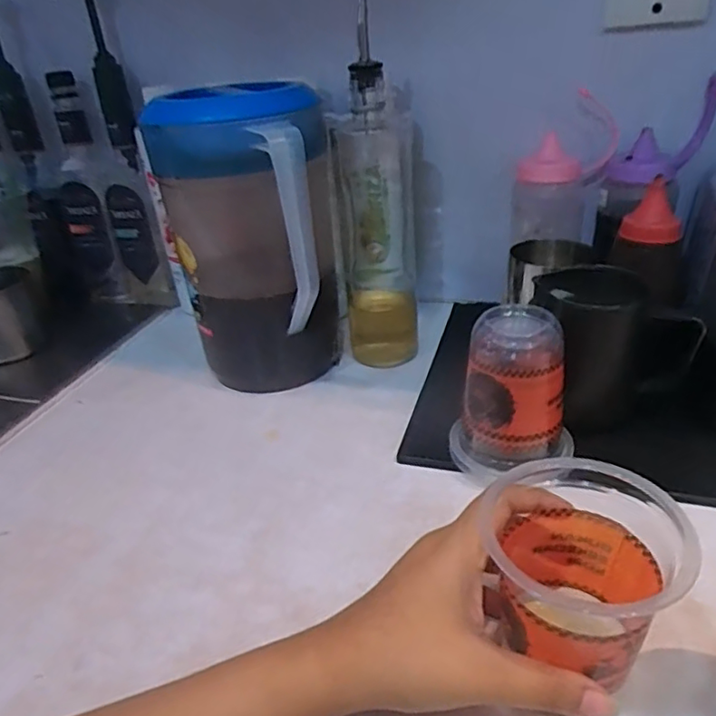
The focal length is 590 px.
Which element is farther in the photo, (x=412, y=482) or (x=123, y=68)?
(x=123, y=68)

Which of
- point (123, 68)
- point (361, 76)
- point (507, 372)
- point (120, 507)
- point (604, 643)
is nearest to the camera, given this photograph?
point (604, 643)

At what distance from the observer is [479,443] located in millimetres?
440

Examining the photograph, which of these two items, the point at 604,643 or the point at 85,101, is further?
the point at 85,101

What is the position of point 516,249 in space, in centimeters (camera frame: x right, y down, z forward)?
(14.9, -10.2, 55.5)

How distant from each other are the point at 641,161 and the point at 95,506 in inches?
21.68

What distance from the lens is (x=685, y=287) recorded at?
0.462 metres

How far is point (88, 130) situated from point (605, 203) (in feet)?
2.010

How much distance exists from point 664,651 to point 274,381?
0.379 m

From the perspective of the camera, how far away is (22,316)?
2.195 ft

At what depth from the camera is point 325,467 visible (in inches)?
18.78

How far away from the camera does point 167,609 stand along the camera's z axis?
14.62 inches

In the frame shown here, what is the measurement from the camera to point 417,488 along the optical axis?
1.473 ft

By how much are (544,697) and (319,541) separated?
187 millimetres

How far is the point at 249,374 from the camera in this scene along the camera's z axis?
57.6 centimetres

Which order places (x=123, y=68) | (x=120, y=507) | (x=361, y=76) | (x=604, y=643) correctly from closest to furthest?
1. (x=604, y=643)
2. (x=120, y=507)
3. (x=361, y=76)
4. (x=123, y=68)

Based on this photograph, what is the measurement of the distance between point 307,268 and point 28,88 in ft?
1.799

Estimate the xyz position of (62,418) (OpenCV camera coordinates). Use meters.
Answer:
(-0.288, 0.059, 0.576)

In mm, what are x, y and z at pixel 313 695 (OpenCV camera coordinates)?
(-19, 144, 252)

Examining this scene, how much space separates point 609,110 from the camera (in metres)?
0.568

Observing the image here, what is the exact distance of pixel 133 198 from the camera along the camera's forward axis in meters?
0.705

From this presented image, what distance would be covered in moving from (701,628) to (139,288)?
73.9cm

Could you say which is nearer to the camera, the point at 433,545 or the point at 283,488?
the point at 433,545
